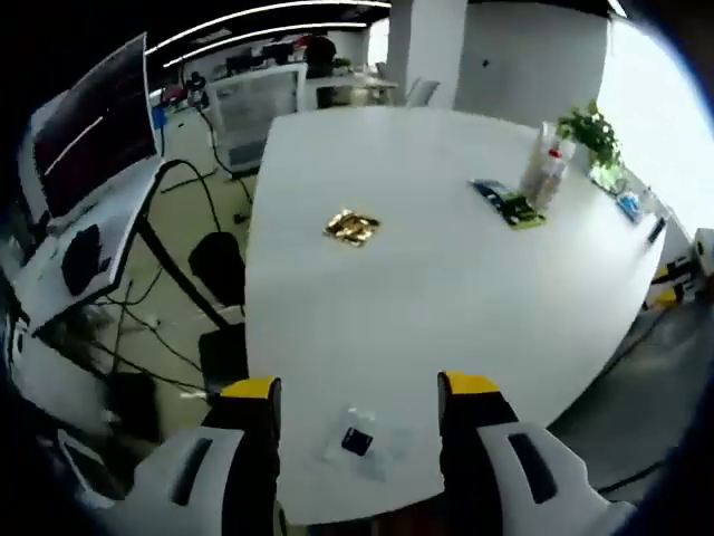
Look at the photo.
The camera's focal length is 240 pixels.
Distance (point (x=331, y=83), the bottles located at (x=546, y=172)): 249.0 centimetres
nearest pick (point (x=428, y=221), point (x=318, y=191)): point (x=428, y=221)
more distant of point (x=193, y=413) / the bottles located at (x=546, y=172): point (x=193, y=413)
